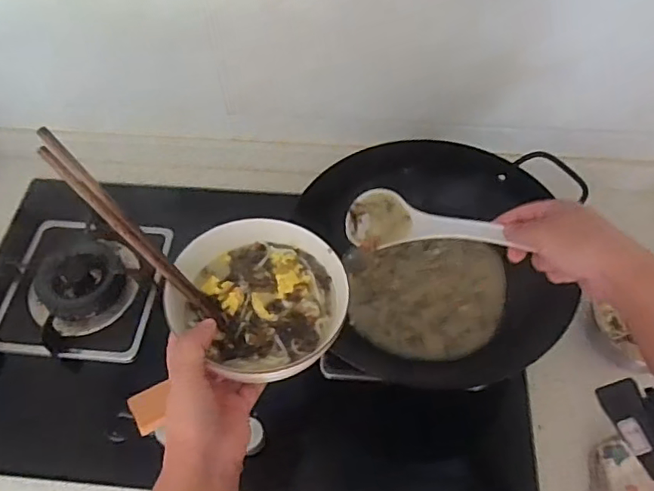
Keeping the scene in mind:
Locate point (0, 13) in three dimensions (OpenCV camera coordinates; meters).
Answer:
(-0.449, -0.319, 0.756)

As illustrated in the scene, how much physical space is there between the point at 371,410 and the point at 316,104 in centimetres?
48.5

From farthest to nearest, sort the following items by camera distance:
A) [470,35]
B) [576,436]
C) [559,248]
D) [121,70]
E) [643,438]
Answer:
1. [121,70]
2. [470,35]
3. [576,436]
4. [559,248]
5. [643,438]

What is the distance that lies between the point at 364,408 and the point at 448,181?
1.316 ft

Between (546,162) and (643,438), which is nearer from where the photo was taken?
(643,438)

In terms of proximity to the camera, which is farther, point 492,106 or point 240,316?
point 492,106

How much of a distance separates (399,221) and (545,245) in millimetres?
155

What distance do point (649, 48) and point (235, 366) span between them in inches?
25.70

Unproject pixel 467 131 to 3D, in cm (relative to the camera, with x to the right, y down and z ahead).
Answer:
(21.4, -17.3, 84.0)

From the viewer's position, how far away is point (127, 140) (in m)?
0.894

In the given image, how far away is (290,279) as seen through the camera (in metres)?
0.489

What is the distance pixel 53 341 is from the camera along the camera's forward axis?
2.345 ft

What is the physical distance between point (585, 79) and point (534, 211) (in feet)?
1.271

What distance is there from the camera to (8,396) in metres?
0.824

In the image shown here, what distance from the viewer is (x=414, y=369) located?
0.724 metres

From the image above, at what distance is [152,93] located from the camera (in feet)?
2.785

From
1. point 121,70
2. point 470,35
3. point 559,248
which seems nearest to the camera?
point 559,248

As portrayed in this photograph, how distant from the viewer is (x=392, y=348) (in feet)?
2.110

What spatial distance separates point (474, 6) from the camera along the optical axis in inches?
28.53

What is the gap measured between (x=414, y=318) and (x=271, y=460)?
341 millimetres

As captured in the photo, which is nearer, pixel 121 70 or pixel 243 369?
pixel 243 369

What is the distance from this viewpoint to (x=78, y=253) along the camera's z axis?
2.514 ft

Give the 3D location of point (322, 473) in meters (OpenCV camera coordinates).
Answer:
(-0.006, 0.349, 0.844)
